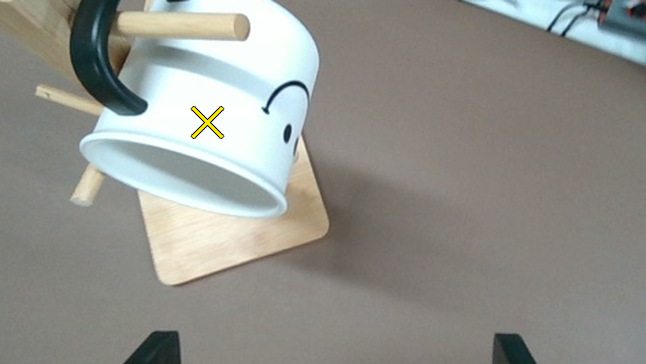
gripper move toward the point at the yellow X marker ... 5.6 centimetres left, then 7.3 centimetres up, then 5.8 centimetres forward
